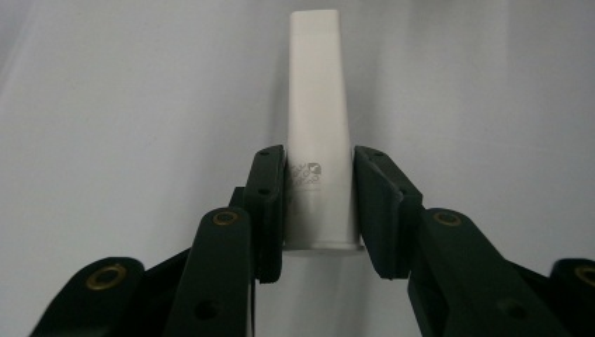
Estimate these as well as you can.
Query: Is the spot at x=566, y=51 nearer than 0.1 metres to the camera or not? Reply YES or NO.
Result: NO
Query: Identify whichever of the white tube at x=319, y=127 and the spot at x=233, y=89 lies farther from the camera.
Result: the spot at x=233, y=89
Query: Which would the camera see as farther away: the spot at x=424, y=160 or the spot at x=379, y=254?
Result: the spot at x=424, y=160
Query: Which is at a greater distance from the camera, the spot at x=476, y=195 or the spot at x=265, y=266?
Result: the spot at x=476, y=195
